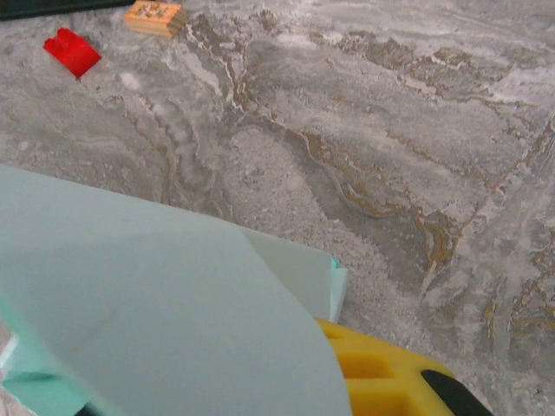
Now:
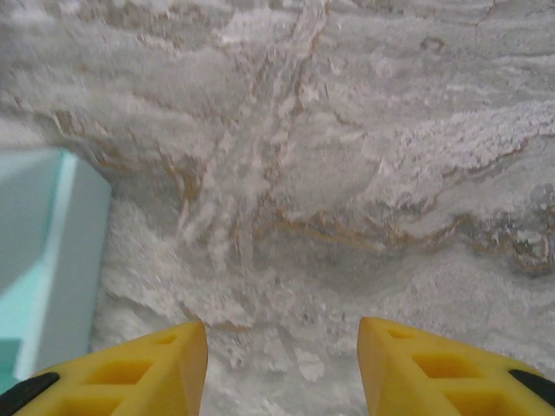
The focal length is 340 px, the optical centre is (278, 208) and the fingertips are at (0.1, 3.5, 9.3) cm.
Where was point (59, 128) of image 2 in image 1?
[308, 151]
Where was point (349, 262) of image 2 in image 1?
out of view
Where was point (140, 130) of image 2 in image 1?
[391, 172]
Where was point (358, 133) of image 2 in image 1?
out of view
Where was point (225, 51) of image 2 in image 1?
[495, 109]
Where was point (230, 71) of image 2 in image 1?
[500, 132]
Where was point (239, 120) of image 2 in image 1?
[507, 189]
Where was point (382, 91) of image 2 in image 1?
out of view
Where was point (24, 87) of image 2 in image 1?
[281, 104]
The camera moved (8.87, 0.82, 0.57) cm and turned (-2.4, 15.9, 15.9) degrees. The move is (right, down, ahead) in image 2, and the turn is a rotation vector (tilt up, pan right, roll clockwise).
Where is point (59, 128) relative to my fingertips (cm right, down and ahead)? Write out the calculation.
Match in image 1: (308, 151)
Lens distortion: small
With the camera's turn undone = (308, 151) rotated by (2.4, -15.9, -15.9) degrees = (194, 142)
Shift in x = 194 - 59 = 135 px
Pixels from centre = 194 - 278 = -84 px
Depth = (focal length × move right - pixels from centre × move ahead) / shift = (340 × 8.87 - (-84) × 0.57) / 135 = (3015.8 - (-47.88)) / 135 = 3063.68 / 135 = 22.7 cm
Right of the camera ≈ -14.8 cm
Down from the camera ≈ -5.4 cm
From the fingertips = (right, down, depth) - fingertips = (-14.8, -5.4, 22.7) - (0.1, 3.5, 9.3) = (-14.9, -8.9, 13.4) cm
Would the fingertips close on that exact spot? no
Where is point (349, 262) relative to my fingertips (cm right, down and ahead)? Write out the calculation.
Match in image 1: out of view, so can't triangulate
Estimated depth ≈ 17.6 cm
Right of the camera = (x - centre x) × depth / focal length = (349 - 278) × 17.6 / 340 = 3.7 cm
Down from the camera = (y - centre y) × depth / focal length = (262 - 208) × 17.6 / 340 = 2.8 cm
From the fingertips = (right, down, depth) - fingertips = (3.7, 2.8, 17.6) - (0.1, 3.5, 9.3) = (3.6, -0.7, 8.3) cm
Would the fingertips close on that exact spot? no
